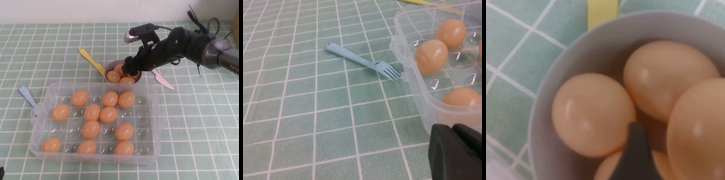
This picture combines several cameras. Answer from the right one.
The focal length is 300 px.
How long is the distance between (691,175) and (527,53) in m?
0.153

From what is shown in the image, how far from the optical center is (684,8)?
0.728ft

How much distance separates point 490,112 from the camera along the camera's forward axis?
0.224 meters

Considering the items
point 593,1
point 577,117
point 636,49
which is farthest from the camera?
point 593,1

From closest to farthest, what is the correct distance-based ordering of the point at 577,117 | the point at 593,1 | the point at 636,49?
the point at 577,117
the point at 636,49
the point at 593,1

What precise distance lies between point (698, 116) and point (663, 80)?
0.105ft

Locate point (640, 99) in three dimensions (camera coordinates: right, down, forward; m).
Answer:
(0.020, 0.005, 0.174)

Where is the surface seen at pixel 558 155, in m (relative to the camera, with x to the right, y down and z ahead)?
(-0.027, 0.038, 0.177)

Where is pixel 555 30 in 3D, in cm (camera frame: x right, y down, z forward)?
(-3.9, -4.7, 23.6)

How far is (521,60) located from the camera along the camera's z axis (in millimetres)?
233

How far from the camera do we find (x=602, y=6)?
232 mm

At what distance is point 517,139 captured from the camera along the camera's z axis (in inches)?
8.41

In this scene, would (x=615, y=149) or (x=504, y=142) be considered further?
(x=504, y=142)

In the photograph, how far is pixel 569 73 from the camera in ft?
0.613

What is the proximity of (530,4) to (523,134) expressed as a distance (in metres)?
0.107

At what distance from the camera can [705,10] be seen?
8.61 inches

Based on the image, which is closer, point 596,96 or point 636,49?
point 596,96

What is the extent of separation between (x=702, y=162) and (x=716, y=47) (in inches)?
3.03

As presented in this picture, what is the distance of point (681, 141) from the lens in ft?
0.473

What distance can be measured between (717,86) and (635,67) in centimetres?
4.7

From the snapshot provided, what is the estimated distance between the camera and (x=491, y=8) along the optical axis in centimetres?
25.3

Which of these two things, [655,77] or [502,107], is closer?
[655,77]

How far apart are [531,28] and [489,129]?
0.084 metres
